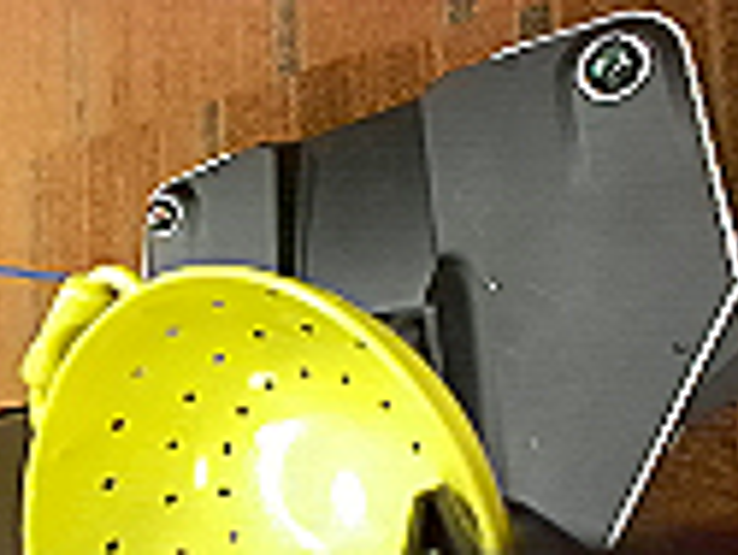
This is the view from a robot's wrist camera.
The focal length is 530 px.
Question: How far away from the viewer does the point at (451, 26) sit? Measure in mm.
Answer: 795

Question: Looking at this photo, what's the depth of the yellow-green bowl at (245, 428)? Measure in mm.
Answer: 159

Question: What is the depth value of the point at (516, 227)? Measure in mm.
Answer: 446

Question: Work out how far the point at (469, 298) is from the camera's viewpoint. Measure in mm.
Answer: 456

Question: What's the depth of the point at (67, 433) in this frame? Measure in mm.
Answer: 137

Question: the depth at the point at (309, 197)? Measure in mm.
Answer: 620

